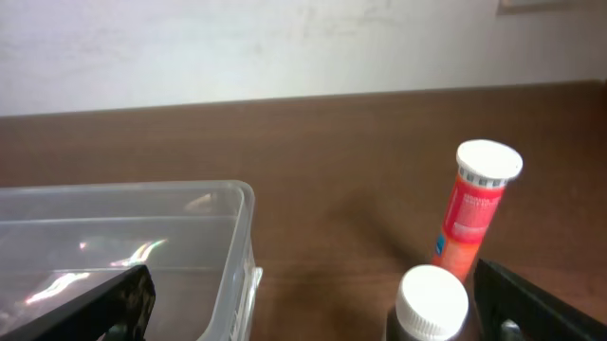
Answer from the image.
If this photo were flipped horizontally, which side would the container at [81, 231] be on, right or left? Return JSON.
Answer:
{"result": "right"}
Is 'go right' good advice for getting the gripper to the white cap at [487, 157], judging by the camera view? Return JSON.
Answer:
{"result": "yes"}
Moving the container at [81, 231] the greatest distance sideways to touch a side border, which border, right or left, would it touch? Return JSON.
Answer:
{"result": "right"}
